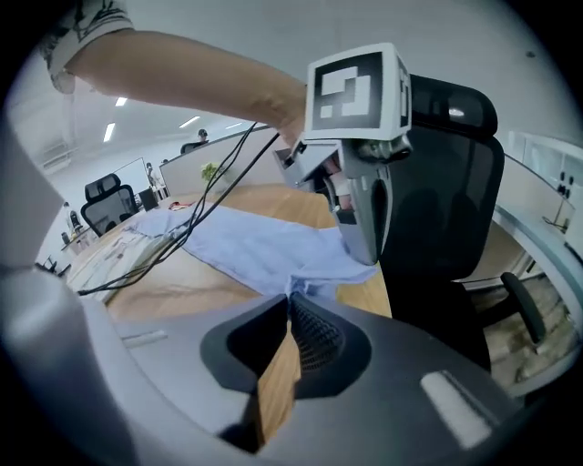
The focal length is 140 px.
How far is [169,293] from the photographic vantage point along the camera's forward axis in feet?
0.439

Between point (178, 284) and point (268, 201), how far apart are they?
303mm

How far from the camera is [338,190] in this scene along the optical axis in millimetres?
111

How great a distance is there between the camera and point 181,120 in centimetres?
381.5

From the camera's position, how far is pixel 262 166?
0.576m

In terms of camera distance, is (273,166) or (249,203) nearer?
(249,203)

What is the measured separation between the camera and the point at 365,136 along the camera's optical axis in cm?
6.5

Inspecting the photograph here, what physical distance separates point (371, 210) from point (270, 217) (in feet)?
0.674

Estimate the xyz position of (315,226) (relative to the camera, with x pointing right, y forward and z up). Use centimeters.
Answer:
(4.4, 24.7, 0.3)

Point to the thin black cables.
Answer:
(206, 215)

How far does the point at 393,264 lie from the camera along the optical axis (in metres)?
0.420

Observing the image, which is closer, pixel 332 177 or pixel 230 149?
pixel 332 177

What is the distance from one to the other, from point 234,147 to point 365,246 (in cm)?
67.2

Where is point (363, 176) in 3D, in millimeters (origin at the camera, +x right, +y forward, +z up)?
(58, 100, 42)

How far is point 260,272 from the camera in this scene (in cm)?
16.6

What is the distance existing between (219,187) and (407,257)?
844 mm

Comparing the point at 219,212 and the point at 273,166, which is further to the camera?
the point at 273,166

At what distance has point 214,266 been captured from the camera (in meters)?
0.179
